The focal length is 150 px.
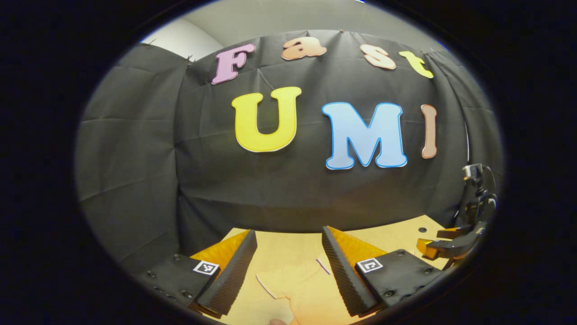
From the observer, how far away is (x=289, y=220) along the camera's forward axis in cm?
72.7

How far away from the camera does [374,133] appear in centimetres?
59.9

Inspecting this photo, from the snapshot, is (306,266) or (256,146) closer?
(306,266)

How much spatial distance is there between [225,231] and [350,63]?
1448mm

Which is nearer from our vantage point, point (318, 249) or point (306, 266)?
point (306, 266)

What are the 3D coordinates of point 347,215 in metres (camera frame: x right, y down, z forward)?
(0.311, 0.297, 0.671)

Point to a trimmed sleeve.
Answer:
(293, 280)

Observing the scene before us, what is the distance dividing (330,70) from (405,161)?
697mm

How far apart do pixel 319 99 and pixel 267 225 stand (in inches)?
32.80

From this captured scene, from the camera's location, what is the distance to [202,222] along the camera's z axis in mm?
830

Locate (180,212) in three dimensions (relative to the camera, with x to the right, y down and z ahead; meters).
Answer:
(-0.831, 0.409, 0.826)

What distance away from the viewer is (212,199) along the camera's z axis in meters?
0.790

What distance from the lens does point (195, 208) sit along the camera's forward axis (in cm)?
82.7

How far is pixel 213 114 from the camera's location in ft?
2.587

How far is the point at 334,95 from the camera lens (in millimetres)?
649

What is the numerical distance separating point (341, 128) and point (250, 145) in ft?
1.557

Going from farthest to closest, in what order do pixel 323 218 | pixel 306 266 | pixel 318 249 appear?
pixel 323 218 → pixel 318 249 → pixel 306 266

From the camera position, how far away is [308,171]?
0.695 m
